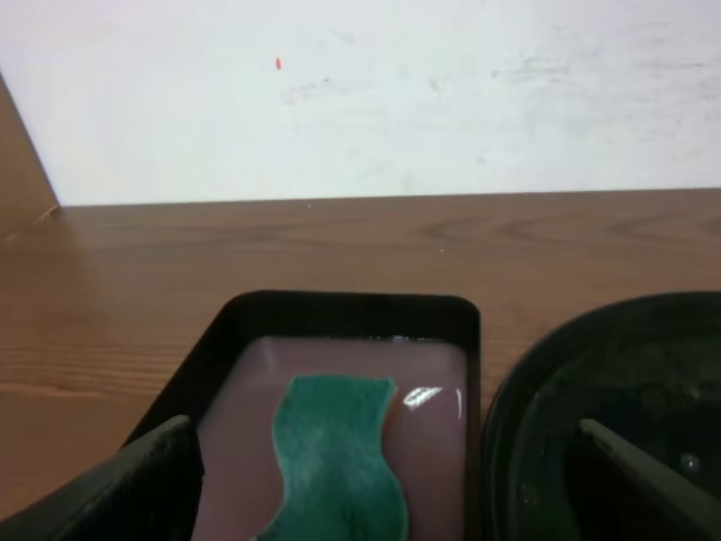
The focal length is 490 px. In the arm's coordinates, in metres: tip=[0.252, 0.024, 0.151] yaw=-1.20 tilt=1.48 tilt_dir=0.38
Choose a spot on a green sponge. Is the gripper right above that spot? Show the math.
Green sponge: pixel (344, 504)
Where the gripper would land: below the picture
Offset right in the picture: about -0.027 m
Offset up in the picture: about 0.077 m
Picture right, in the arm's axes = (cos(yaw), sin(yaw)) = (cos(-1.20), sin(-1.20)) = (0.362, -0.932)
Picture up, in the arm's axes = (-sin(yaw), cos(yaw)) = (0.932, 0.362)
Move = offset right * picture right + offset up * picture up = -0.027 * (0.362, -0.932) + 0.077 * (0.932, 0.362) = (0.062, 0.053) m
Target = tip + move = (0.252, 0.024) + (0.062, 0.053) = (0.314, 0.077) m
Length of the move = sqrt(0.062^2 + 0.053^2) = 0.082 m
Lined up (within 0.02 m)? 0.082 >= 0.02, so no
